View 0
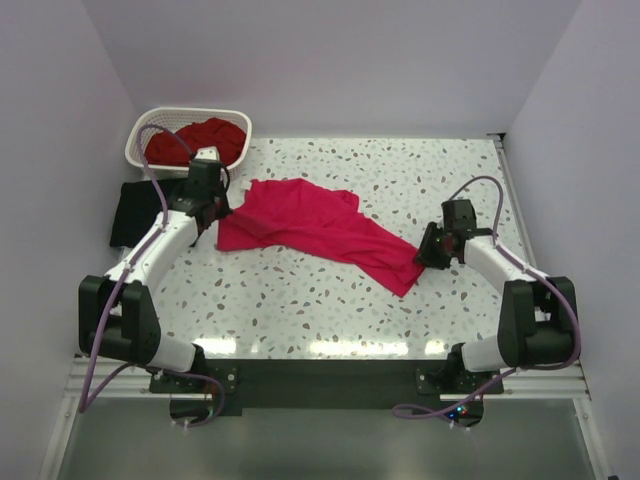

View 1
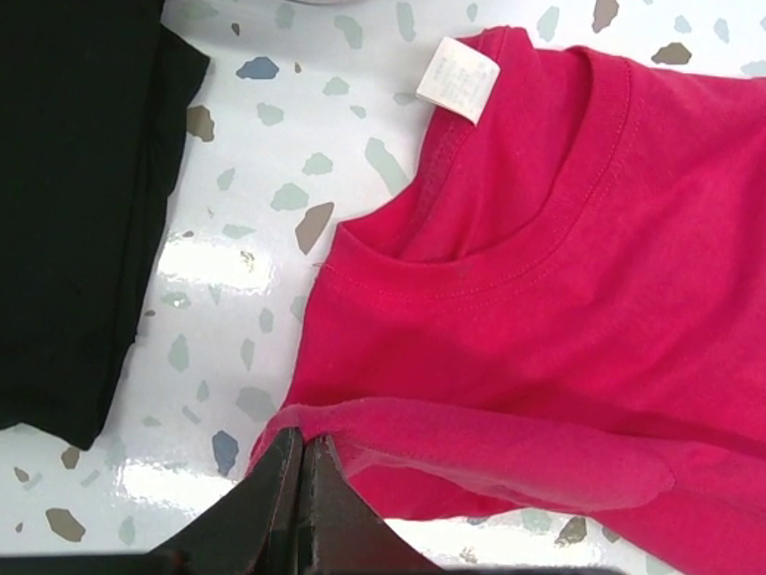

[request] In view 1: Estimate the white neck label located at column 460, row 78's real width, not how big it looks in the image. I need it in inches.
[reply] 1.1 inches or so.
